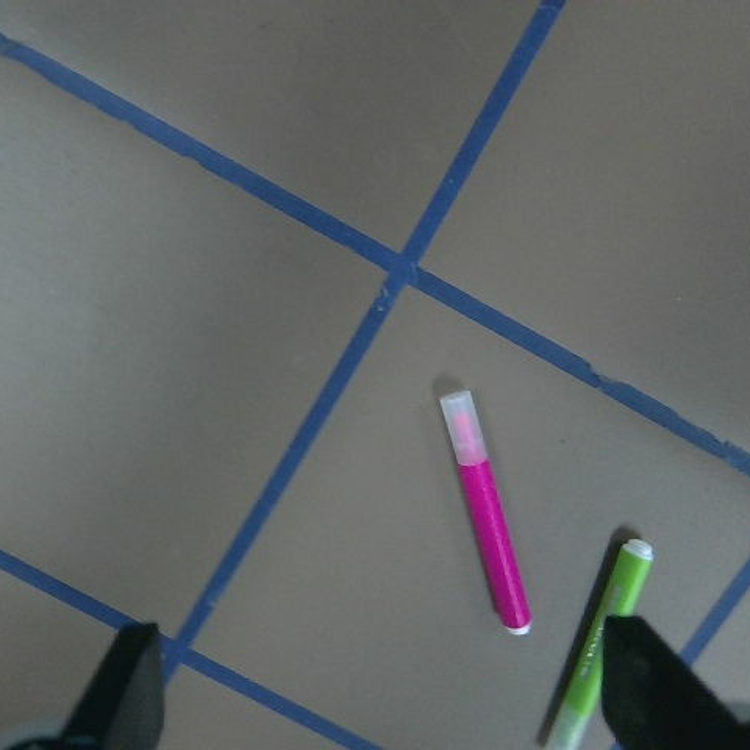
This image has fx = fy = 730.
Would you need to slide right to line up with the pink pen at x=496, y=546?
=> Yes.
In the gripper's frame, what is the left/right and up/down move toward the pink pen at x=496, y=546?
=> Right by 7.6 cm, down by 5.4 cm.
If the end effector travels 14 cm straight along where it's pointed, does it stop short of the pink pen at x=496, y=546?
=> Yes.
